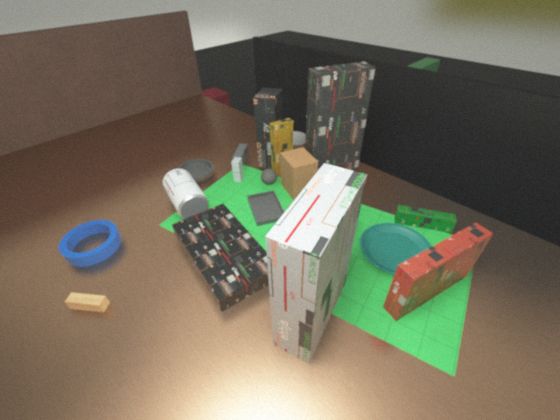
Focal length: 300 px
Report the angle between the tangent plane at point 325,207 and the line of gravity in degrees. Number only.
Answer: 90
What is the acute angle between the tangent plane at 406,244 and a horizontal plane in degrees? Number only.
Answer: 0
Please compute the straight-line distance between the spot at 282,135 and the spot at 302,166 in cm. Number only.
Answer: 11
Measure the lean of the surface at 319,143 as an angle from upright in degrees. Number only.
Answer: 0
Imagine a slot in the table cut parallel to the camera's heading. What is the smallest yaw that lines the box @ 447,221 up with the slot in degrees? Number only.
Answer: 72
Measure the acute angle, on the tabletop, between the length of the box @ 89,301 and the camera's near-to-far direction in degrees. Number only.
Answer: 82
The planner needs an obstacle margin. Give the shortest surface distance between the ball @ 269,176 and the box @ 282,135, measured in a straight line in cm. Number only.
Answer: 1
